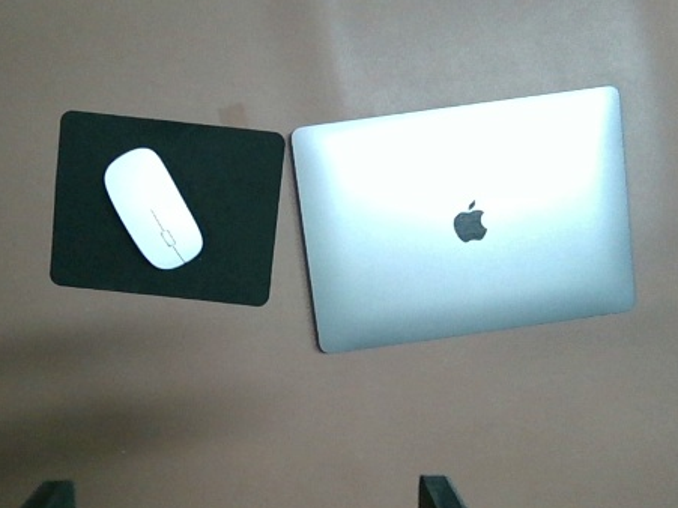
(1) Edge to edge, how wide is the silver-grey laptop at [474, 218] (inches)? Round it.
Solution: Roughly 8 inches
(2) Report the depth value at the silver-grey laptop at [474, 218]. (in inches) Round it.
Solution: Roughly 21 inches
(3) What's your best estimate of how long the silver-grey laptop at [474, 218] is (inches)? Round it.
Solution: Roughly 12 inches
